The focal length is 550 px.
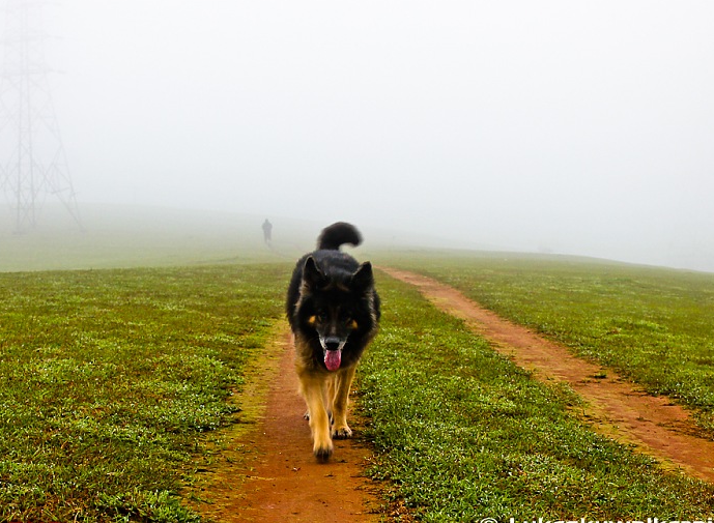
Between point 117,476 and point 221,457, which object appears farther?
point 221,457

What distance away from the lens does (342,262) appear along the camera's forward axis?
38.0 feet

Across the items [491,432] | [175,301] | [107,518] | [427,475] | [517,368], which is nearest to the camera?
[107,518]

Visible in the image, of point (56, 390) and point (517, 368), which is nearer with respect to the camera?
point (56, 390)

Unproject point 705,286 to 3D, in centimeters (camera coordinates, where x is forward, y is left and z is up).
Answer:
(5442, -3384, -241)

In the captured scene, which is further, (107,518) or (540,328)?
(540,328)

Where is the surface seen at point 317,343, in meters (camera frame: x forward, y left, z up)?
(9.98, 0.72, -1.48)

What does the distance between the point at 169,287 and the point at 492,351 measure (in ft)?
70.9

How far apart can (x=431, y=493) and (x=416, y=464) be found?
104 centimetres

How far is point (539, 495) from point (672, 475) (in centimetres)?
323

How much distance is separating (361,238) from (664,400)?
31.9ft

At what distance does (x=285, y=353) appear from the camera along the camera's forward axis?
18723 mm

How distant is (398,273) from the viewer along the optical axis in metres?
51.4

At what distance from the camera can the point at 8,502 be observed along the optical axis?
679cm

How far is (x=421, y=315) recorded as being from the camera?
2689 centimetres

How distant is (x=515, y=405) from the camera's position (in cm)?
1343

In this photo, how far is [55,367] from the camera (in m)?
13.4

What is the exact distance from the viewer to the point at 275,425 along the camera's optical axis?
1160 centimetres

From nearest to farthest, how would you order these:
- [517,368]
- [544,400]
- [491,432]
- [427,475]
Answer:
[427,475] → [491,432] → [544,400] → [517,368]

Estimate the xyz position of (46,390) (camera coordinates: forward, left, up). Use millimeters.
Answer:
(11506, 6567, -2737)

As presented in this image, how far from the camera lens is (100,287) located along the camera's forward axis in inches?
1235

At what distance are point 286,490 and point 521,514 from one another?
136 inches

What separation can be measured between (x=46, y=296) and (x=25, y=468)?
69.5 ft
